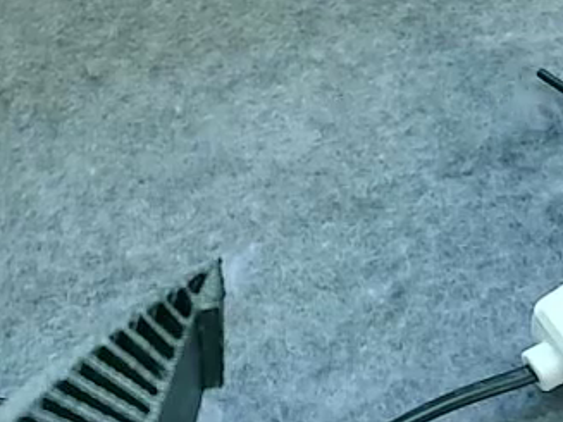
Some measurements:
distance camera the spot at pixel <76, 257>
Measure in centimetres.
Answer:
26 cm
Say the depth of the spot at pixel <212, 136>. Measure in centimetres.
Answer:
27 cm
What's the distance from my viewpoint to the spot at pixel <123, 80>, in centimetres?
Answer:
29 cm
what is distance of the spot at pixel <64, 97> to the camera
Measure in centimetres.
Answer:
29 cm
